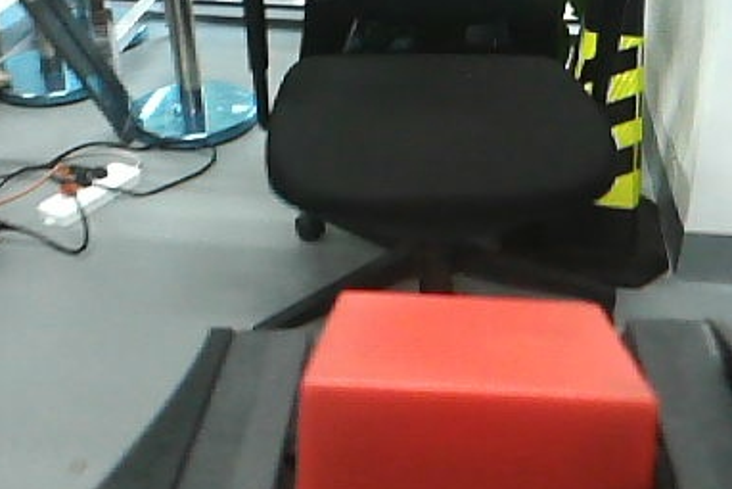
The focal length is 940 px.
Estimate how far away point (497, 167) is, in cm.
127.7
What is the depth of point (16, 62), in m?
2.498
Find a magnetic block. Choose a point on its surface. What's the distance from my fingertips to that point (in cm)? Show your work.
Where the fingertips would meet: pixel (455, 360), depth ≈ 12.0 cm
Magnetic block: pixel (480, 438), depth ≈ 8.4 cm
Forward = object depth - fingertip depth = 8.4 - 12.0 = -3.6 cm
Right of the fingertips ≈ 0.2 cm
Down from the fingertips ≈ -0.2 cm
Straight-line distance = √(forward² + right² + down²) = √((-3.6)² + 0.2² + (-0.2)²) = 3.6 cm
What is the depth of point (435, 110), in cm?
141.3
